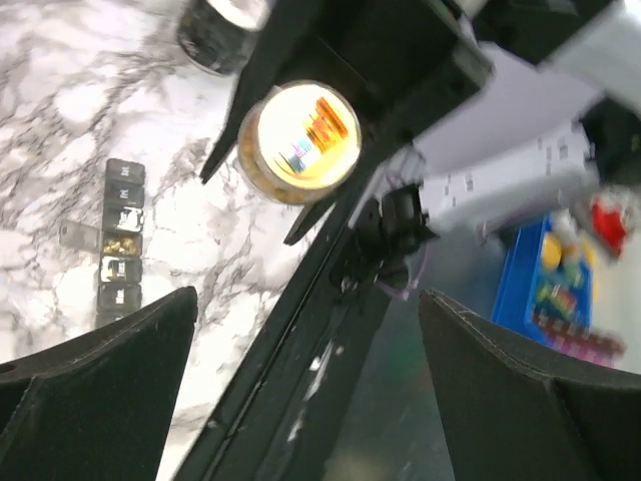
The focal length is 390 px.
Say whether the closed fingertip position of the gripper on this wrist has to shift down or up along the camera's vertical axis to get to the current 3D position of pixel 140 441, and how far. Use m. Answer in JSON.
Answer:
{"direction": "down", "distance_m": 0.033}

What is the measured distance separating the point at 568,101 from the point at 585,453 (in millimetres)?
749

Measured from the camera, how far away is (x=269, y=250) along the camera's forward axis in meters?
0.54

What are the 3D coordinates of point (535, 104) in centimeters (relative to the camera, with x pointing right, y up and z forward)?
(36.9, 24.4, 67.5)

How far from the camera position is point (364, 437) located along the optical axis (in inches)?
20.43

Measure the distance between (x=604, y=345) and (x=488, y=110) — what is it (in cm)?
49.2

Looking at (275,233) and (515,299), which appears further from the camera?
(515,299)

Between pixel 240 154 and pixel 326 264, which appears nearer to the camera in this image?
pixel 240 154

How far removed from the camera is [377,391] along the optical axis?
0.56 m

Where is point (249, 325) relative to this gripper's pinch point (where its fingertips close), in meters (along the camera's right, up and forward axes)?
(-0.084, -0.080, 0.335)

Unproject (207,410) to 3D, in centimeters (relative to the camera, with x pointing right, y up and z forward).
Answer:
(-12.4, -17.8, 42.0)

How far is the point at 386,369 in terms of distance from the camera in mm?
582

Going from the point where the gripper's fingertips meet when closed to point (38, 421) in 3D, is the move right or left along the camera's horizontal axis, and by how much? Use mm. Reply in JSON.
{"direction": "left", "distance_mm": 42}

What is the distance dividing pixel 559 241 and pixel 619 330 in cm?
47.7

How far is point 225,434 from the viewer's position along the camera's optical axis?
42.4 cm

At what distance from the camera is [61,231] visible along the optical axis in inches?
15.67

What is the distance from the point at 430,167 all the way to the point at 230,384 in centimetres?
61.5

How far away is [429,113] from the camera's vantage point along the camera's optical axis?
0.18 metres

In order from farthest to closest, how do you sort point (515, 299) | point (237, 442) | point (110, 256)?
point (515, 299), point (237, 442), point (110, 256)

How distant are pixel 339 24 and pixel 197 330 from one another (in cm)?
36.1

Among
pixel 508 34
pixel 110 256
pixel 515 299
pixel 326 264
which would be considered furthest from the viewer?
pixel 515 299

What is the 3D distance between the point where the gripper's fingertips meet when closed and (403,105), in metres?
0.10

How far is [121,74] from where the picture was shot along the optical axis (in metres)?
0.50

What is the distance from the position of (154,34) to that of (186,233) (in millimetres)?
304

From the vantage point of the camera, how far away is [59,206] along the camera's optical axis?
0.41 m

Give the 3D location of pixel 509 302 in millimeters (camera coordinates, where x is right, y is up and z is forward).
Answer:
(369, -113, 773)

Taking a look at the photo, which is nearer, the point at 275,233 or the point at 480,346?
the point at 480,346
